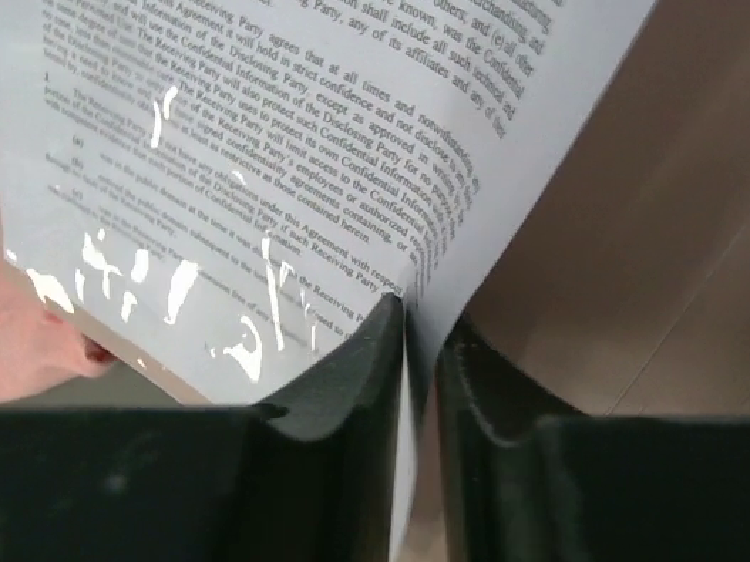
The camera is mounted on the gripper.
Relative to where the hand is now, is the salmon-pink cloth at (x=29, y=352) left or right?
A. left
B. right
A. left
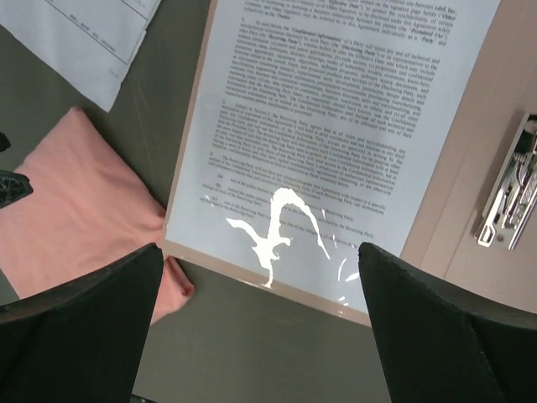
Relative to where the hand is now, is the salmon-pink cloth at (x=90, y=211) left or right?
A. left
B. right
A. left
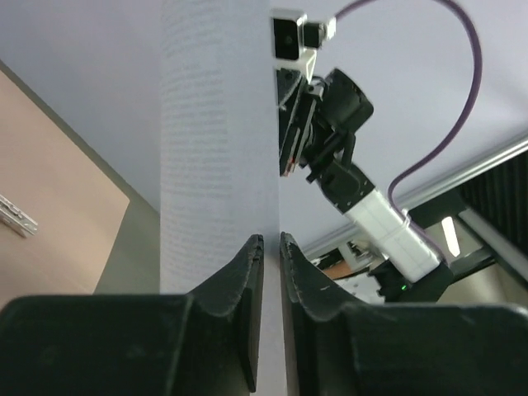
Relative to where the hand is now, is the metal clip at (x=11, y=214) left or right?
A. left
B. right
A. left
